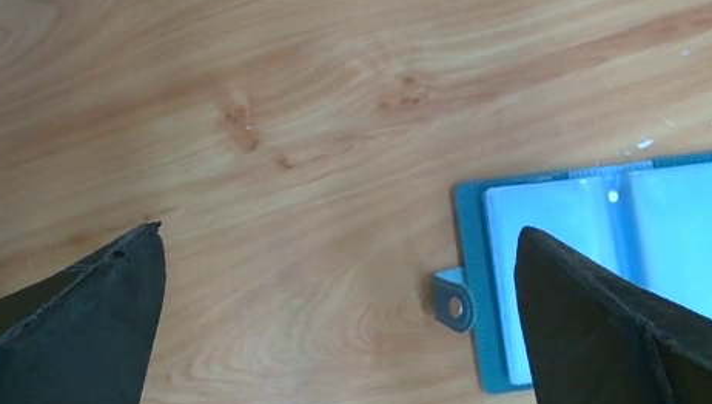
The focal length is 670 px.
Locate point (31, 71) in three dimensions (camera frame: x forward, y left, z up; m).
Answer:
(0.355, 0.177, 0.071)

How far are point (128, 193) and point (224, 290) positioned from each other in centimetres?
7.2

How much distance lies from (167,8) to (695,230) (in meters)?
0.30

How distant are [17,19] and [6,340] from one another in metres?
0.33

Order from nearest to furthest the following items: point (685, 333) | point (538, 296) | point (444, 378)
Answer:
point (685, 333)
point (538, 296)
point (444, 378)

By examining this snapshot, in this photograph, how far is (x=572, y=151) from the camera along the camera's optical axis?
342mm

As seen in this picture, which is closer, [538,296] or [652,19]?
[538,296]

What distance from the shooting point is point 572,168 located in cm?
34.1

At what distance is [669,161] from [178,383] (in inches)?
10.66

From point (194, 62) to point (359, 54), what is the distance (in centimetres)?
8.9

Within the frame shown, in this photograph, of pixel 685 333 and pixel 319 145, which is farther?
pixel 319 145

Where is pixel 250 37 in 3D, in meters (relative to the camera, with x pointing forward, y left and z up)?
(0.353, 0.057, 0.089)

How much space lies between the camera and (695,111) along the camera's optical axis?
0.34 metres

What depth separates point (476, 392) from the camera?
33.2cm

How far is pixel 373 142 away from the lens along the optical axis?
345 mm

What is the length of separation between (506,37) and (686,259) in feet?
0.47

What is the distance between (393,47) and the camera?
13.79 inches

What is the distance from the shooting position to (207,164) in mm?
347

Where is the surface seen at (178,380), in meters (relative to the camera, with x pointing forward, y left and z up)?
(0.337, 0.089, -0.088)

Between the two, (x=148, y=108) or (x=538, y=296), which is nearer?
(x=538, y=296)

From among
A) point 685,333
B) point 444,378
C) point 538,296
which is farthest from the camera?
point 444,378

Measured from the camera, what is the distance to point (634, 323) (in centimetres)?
9.3

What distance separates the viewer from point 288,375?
33.5 centimetres
